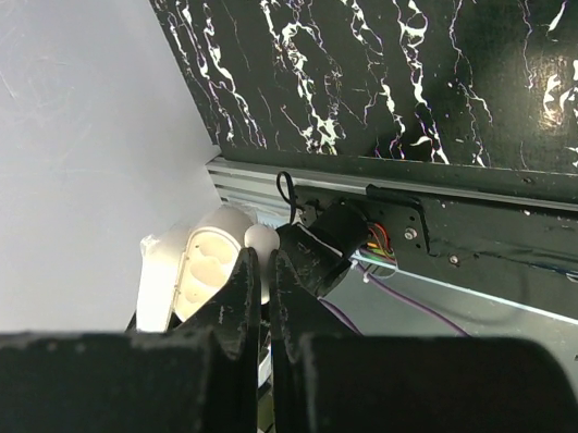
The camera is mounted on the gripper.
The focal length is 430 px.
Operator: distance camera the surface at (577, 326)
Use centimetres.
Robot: 43 cm or so.
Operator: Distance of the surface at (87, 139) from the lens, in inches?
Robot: Estimated at 23 in.
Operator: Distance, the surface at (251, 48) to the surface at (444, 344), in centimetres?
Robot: Just about 51 cm.
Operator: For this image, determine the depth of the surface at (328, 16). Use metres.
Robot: It's roughly 0.41 m from the lens.
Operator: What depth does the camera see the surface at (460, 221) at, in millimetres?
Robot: Its depth is about 449 mm.
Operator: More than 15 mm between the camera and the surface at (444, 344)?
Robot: Yes.
